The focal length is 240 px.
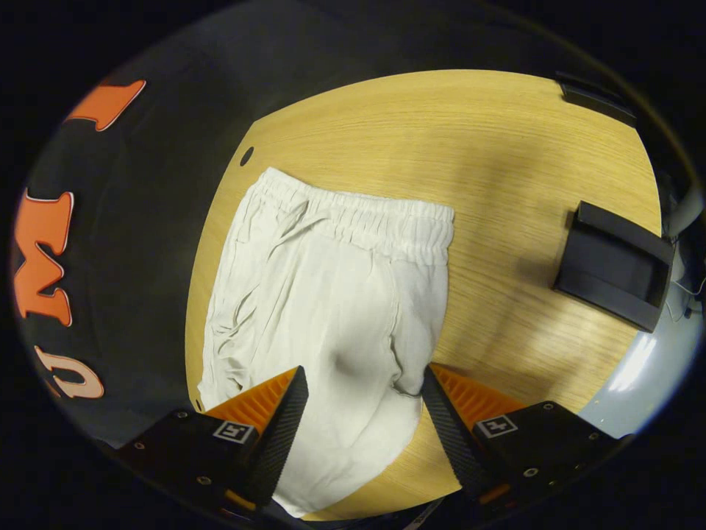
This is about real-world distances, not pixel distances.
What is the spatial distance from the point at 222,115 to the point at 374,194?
0.546 metres

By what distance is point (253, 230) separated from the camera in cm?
29.6

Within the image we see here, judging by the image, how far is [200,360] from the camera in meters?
0.447

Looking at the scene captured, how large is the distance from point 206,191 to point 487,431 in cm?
69.3

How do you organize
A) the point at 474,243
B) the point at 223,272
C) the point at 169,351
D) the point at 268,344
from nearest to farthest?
the point at 474,243 < the point at 268,344 < the point at 223,272 < the point at 169,351

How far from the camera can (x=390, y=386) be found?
5.69 inches

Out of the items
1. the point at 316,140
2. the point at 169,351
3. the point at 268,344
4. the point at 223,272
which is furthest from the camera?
the point at 169,351

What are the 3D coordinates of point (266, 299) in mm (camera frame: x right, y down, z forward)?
(-91, 40, 234)

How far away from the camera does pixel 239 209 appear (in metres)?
0.322

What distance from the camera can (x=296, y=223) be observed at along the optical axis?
234 mm

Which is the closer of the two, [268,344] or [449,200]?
[449,200]

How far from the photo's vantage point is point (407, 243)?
0.160 meters

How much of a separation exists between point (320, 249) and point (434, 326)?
123 mm

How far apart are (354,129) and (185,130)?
45.2 centimetres

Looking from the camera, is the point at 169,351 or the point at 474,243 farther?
the point at 169,351

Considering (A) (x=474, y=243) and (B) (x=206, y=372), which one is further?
(B) (x=206, y=372)

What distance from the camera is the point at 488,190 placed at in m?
0.136

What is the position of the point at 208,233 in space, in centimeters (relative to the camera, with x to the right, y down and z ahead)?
(-35.2, -8.8, 49.2)

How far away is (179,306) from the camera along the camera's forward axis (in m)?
0.542

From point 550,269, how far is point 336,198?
18.7 cm

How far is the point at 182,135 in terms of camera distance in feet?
1.177

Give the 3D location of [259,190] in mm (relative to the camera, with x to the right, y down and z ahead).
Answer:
(-132, -119, 297)

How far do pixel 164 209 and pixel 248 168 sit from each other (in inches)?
9.91
